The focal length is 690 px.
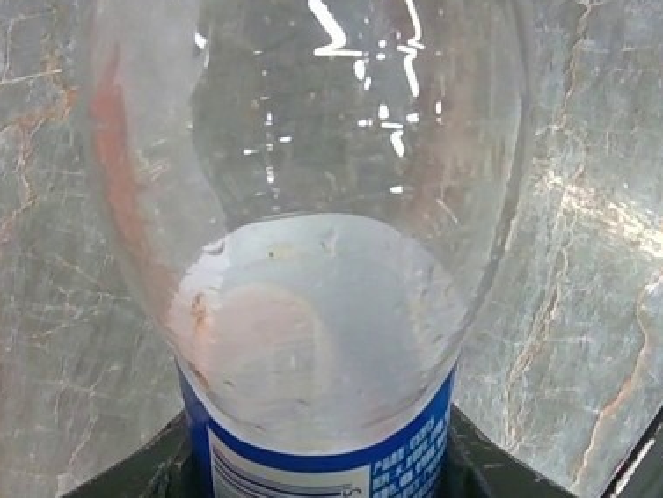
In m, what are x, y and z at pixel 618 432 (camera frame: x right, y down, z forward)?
(0.123, 0.078, 0.287)

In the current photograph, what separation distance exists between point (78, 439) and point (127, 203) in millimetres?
112

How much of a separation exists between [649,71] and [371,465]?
0.261 metres

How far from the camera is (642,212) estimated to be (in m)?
0.291

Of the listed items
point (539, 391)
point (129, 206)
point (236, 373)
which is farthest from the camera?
point (129, 206)

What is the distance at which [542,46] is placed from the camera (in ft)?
0.980

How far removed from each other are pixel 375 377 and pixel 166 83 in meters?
0.260

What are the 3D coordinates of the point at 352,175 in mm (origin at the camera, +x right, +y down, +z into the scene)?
(9, -32, 307)

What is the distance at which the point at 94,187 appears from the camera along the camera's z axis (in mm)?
319

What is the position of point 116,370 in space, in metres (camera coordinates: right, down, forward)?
(-0.099, 0.056, 0.314)

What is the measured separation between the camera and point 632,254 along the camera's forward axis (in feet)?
0.952

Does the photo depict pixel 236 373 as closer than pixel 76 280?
Yes

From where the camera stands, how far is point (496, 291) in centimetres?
29.6

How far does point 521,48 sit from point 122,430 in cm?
24.5

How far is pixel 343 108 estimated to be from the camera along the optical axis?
309 mm

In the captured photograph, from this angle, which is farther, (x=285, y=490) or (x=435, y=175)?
(x=435, y=175)

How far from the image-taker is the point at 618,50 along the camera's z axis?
0.295 meters

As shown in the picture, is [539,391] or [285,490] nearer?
[285,490]

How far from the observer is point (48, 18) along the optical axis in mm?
325

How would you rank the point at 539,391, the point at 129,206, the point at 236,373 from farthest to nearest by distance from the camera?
the point at 129,206
the point at 539,391
the point at 236,373

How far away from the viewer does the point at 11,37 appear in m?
0.327

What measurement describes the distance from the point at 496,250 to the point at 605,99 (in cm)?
7.7

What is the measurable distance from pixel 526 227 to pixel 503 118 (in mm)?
48
